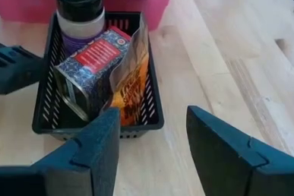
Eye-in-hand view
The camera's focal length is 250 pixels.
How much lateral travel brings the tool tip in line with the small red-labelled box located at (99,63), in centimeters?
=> Left 3.9 cm
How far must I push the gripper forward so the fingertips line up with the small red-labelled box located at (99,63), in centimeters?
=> 12.4 cm
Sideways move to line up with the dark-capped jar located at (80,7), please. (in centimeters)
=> Left 5.4 cm
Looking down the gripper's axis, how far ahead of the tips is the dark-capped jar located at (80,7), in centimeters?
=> 13.0 cm
